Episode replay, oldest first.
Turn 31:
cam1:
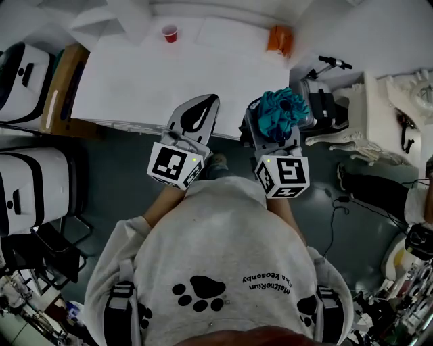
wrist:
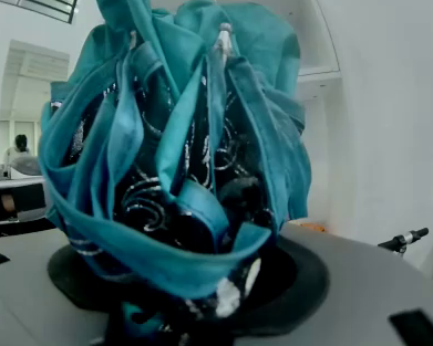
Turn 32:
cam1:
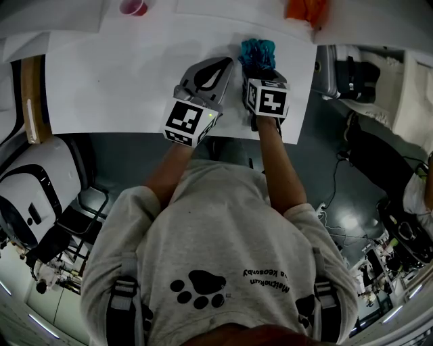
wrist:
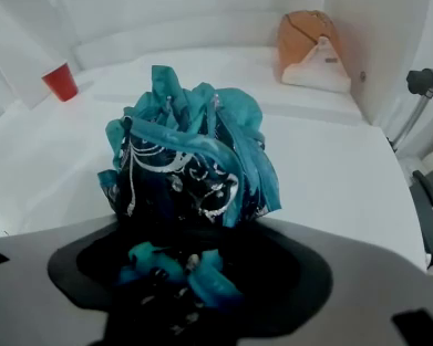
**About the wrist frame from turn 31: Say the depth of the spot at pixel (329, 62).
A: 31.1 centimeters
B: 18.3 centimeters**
A: 31.1 centimeters

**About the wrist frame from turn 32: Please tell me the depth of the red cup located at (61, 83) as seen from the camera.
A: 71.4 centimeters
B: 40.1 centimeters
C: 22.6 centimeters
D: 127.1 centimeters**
C: 22.6 centimeters

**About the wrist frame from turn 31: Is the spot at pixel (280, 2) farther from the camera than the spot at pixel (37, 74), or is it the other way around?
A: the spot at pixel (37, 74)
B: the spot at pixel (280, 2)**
A: the spot at pixel (37, 74)

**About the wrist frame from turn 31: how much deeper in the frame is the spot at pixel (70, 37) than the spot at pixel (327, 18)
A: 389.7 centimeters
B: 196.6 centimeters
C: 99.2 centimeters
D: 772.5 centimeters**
C: 99.2 centimeters

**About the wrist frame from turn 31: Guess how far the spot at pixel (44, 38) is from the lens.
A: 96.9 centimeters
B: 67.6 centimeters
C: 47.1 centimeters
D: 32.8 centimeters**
A: 96.9 centimeters

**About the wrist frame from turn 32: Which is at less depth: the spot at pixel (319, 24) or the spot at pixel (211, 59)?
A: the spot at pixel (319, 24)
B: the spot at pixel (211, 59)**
A: the spot at pixel (319, 24)

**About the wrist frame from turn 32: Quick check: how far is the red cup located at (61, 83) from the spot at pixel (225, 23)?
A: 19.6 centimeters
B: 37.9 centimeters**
B: 37.9 centimeters

